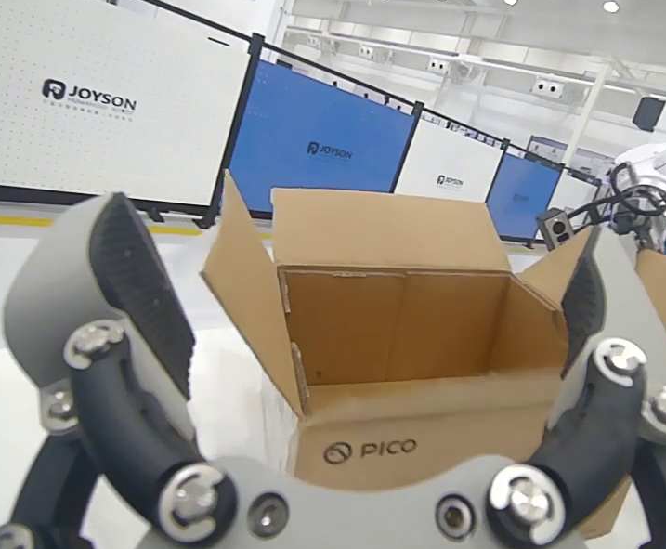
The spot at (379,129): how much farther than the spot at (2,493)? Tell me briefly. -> Something like 2.78 metres.
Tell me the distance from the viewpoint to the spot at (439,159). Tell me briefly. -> About 3.64 metres.
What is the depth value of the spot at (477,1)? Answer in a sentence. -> Its depth is about 9.11 metres.
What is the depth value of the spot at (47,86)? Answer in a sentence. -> I'd say 1.94 metres.
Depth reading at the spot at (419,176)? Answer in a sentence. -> Its depth is about 3.61 metres.
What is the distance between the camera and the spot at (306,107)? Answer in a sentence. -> That's 2.73 metres.
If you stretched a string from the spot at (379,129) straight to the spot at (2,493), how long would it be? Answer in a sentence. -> My estimate is 3.09 metres.
